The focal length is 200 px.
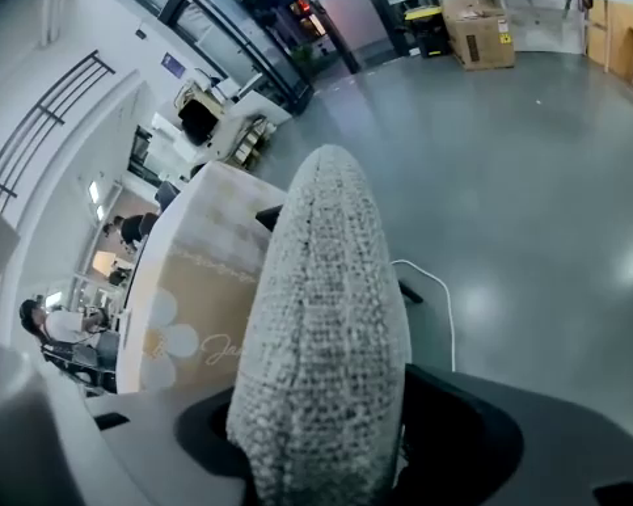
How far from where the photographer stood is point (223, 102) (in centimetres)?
253.0

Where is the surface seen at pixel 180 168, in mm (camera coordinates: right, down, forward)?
(-3093, -1916, 3968)

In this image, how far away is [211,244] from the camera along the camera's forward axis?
1.250ft

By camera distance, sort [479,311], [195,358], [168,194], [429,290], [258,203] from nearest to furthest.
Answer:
[195,358], [258,203], [479,311], [429,290], [168,194]

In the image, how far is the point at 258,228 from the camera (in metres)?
0.472

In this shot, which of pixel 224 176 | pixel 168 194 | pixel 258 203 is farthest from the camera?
pixel 168 194

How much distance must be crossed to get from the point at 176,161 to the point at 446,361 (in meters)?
5.384

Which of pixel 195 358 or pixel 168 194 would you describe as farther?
pixel 168 194

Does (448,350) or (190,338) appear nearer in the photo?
(190,338)

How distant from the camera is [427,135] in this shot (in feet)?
3.550

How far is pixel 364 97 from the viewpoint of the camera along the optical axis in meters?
1.780

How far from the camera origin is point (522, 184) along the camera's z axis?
0.623 metres

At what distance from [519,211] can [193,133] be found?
14.664 feet

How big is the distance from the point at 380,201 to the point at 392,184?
0.447 ft

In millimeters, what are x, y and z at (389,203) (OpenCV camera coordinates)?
(399, -278, 1033)

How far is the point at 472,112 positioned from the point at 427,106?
1.185ft

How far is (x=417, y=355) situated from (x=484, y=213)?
69.8 centimetres

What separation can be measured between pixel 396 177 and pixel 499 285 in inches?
32.00

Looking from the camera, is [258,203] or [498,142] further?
[498,142]

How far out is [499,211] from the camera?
2.146 feet

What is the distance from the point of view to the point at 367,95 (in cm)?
178.1

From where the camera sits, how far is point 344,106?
1.929 m

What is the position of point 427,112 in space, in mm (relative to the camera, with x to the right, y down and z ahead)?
(789, -1081, 1178)
